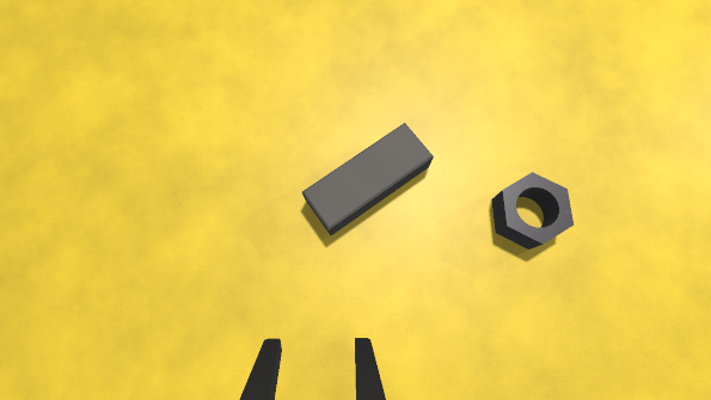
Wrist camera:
The distance separating the nut at (544, 198) and the block at (367, 178) is roughly 4 inches.
The depth at the nut at (544, 198) is 10 inches.
In this image, the depth of the block at (367, 178) is roughly 9 inches.
From where the picture was taken, point (489, 285) is about 9 inches away.
The depth at point (353, 240) is 10 inches.
From the lens, point (526, 102) is about 11 inches away.
